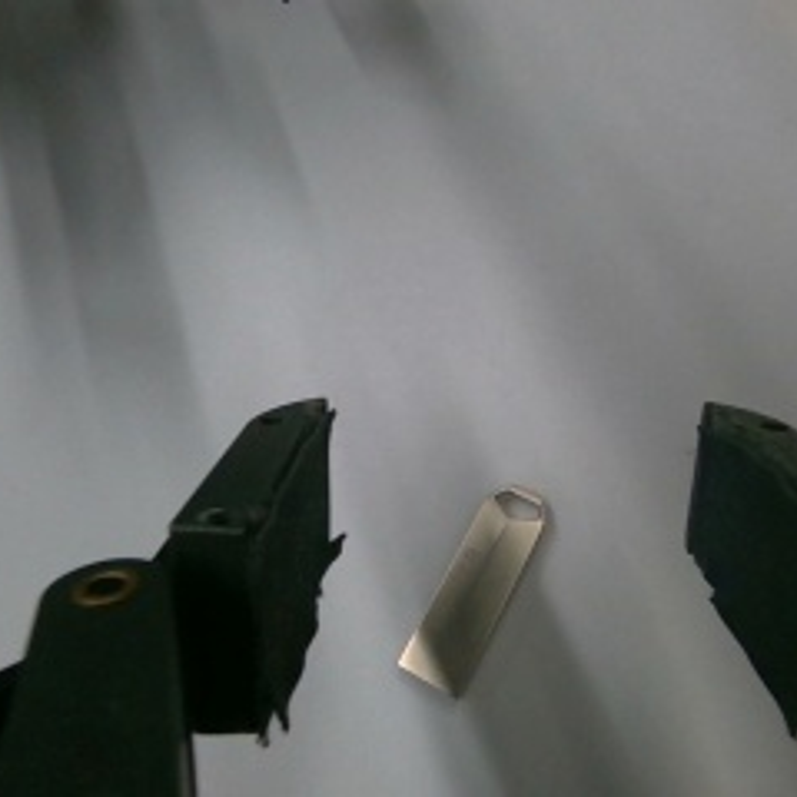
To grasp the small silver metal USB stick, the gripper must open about 0.012 m.
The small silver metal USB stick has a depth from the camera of 0.130 m.
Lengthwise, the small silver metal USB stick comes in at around 0.039 m.
